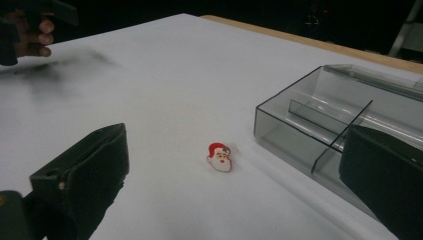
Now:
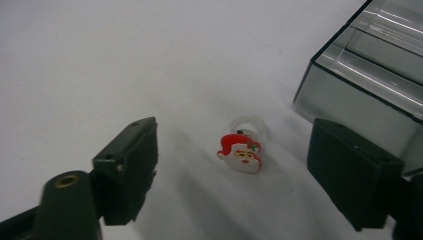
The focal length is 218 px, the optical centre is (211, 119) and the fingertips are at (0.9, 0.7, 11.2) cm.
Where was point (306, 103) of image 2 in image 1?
[265, 139]
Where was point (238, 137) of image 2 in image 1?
[218, 144]
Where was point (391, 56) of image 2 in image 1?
[319, 118]
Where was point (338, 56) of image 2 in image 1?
[286, 115]
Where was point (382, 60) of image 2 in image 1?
[313, 120]
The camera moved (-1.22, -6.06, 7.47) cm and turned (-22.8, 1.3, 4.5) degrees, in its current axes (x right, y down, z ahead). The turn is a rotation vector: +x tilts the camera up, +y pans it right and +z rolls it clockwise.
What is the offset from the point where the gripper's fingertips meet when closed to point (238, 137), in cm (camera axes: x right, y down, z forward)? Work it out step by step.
Match in image 1: (218, 144)
Lens distortion: small
With the camera's turn undone = (218, 144) rotated by (22.8, -1.3, -4.5) degrees = (212, 55)
Shift in y = 55 - 137 = -82 px
Pixels from centre = 55 - 119 = -64 px
Depth = (focal length * move down - pixels from centre * move ahead) / shift = (218 * (-6.06) - (-64) * 7.47) / (-82) = (-1321.08 - (-478.08)) / (-82) = -843 / (-82) = 10.3 cm
Right of the camera = (x - centre x) * depth / focal length = (238 - 211) * 10.3 / 218 = 1.3 cm
Down from the camera = (y - centre y) * depth / focal length = (137 - 119) * 10.3 / 218 = 0.9 cm
Offset = (right, down, depth) - fingertips = (1.3, 0.9, 10.3) - (0.9, 0.7, 11.2) = (0.4, 0.2, -0.9) cm
Is that point where the fingertips would close? yes
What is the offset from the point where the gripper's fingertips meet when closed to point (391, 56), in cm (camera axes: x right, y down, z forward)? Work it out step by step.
Match in image 1: (319, 118)
Lens distortion: small
With the camera's turn undone = (319, 118) rotated by (22.8, -1.3, -4.5) degrees = (319, 17)
Shift in x = 319 - 391 = -72 px
Pixels from centre = 319 - 211 = 108 px
Depth = (focal length * move right - pixels from centre * move ahead) / shift = (218 * (-1.22) - 108 * 7.47) / (-72) = (-265.96 - 806.76) / (-72) = -1072.72 / (-72) = 14.9 cm
Right of the camera ~ 12.5 cm
Down from the camera ~ -4.4 cm
Offset = (right, down, depth) - fingertips = (12.5, -4.4, 14.9) - (0.9, 0.7, 11.2) = (11.6, -5.1, 3.7) cm
Is that point where the fingertips would close? no
